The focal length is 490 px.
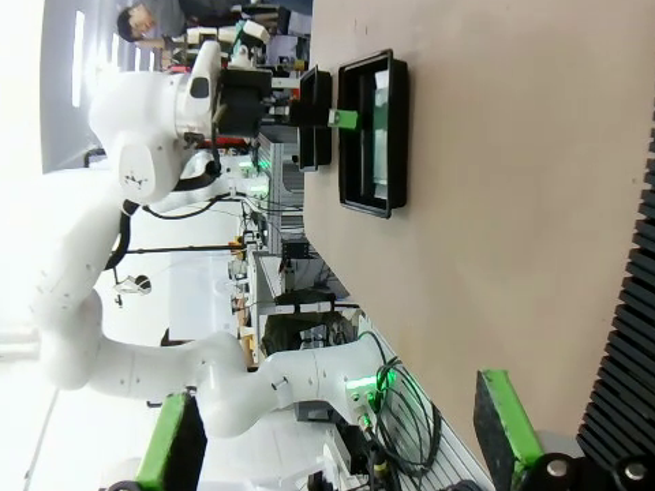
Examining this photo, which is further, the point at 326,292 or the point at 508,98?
the point at 326,292

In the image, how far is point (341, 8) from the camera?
77.8cm

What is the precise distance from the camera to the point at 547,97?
0.311 m

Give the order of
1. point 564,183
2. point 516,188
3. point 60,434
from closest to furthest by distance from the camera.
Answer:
point 564,183
point 516,188
point 60,434

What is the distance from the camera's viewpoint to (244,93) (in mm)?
588

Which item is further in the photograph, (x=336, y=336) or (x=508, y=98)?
(x=336, y=336)

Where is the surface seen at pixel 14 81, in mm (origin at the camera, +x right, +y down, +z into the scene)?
(-2630, -1379, 3404)

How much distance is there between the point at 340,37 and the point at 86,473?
3.367m

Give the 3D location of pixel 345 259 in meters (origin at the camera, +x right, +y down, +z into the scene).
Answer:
(0.029, 0.023, 0.798)

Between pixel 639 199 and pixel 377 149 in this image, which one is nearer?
pixel 639 199

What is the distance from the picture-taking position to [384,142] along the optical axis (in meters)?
0.606

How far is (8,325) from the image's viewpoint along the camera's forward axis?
4.037m

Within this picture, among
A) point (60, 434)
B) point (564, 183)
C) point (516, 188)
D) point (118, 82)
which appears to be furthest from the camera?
point (60, 434)

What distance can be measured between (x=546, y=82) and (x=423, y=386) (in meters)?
0.351

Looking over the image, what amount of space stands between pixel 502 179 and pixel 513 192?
0.018m

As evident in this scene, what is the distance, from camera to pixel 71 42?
13.950 feet

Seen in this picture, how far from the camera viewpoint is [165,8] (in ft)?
7.594

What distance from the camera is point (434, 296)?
49.9cm

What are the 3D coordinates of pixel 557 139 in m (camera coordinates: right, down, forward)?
(0.154, -0.073, 0.305)

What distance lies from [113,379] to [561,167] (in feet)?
2.940

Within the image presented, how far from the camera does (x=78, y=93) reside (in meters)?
4.722

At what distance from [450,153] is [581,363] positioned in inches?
9.39
